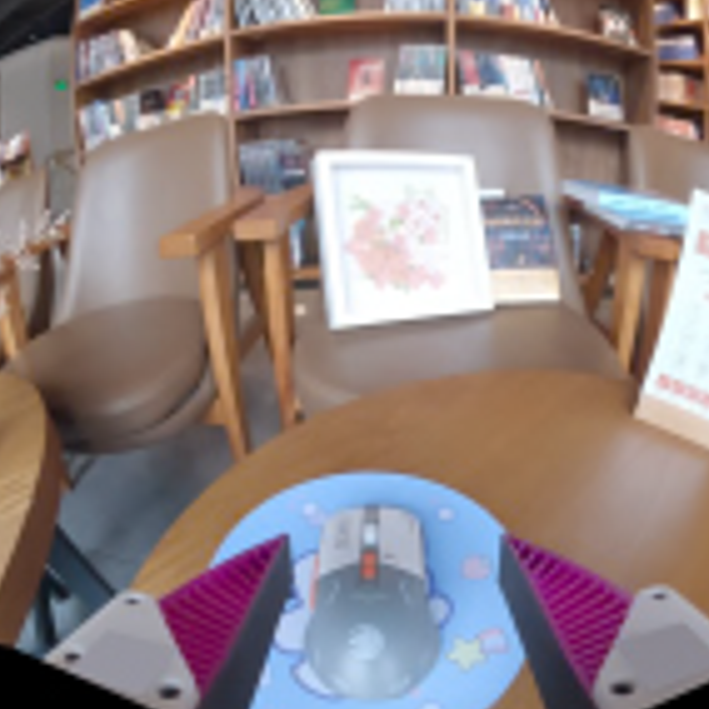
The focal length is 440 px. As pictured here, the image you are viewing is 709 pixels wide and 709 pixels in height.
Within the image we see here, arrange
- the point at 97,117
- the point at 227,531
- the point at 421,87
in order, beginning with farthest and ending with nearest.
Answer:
the point at 97,117 > the point at 421,87 > the point at 227,531

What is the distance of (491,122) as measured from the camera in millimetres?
796

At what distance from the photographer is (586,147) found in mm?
1673

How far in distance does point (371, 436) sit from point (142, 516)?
0.815m

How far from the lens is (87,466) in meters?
1.033

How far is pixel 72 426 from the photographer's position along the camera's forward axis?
57.5 cm

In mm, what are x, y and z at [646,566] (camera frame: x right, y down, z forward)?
(191, 141, 216)

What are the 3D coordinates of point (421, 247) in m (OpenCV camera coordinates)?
(0.112, -0.184, 0.725)

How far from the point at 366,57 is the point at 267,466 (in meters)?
1.904

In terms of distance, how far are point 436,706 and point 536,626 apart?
0.128 m

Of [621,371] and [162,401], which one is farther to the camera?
[162,401]

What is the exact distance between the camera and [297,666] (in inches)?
7.54

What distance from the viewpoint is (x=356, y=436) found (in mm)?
354

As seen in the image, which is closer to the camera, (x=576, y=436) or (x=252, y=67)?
(x=576, y=436)

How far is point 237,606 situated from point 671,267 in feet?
2.452

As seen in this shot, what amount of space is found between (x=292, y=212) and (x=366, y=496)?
1.677ft

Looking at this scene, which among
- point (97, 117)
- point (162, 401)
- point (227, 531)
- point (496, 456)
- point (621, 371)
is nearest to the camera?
point (227, 531)

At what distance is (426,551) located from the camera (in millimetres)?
254

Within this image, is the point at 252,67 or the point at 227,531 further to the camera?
the point at 252,67

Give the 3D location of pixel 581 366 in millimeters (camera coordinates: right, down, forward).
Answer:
(329, 15, 576)

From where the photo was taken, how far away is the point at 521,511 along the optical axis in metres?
0.275

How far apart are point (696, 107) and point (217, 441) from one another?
3.386 m

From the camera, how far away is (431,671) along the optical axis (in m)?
0.180
